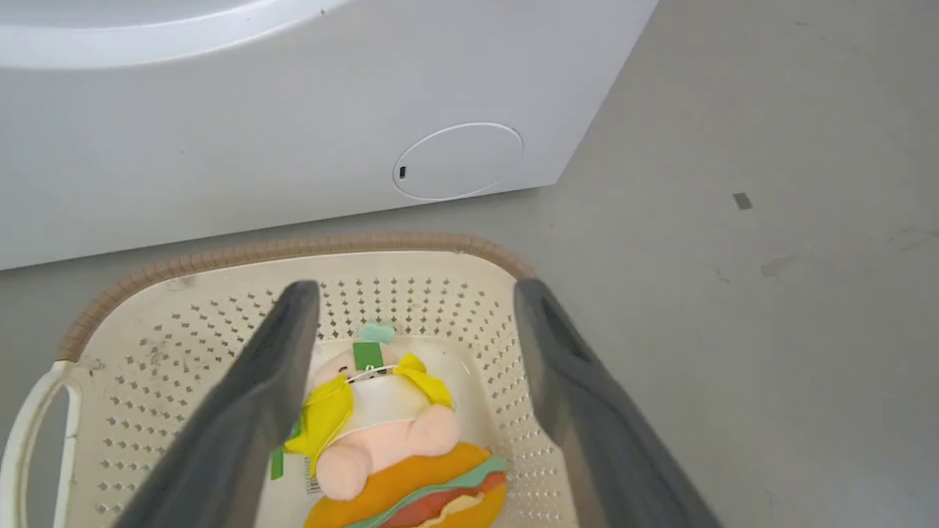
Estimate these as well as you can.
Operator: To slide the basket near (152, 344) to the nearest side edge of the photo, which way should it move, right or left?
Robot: Left
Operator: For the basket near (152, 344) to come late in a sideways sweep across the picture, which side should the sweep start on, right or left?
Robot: Right
